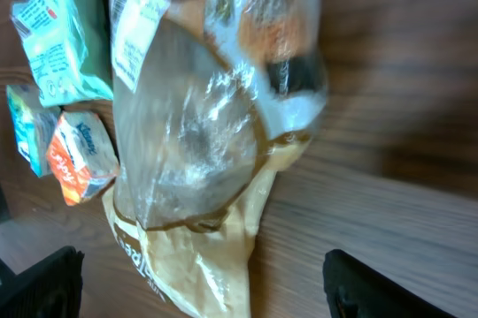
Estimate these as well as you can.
Ignoring sideways offset, the pale green wipes packet located at x=59, y=26 is ahead of the fingertips along the tool axis by 0.103m.
In image space, the end effector points at the pale green wipes packet located at x=59, y=26 after moving up.
The TCP must translate sideways to align with the pale green wipes packet located at x=59, y=26, by 0.085m left.
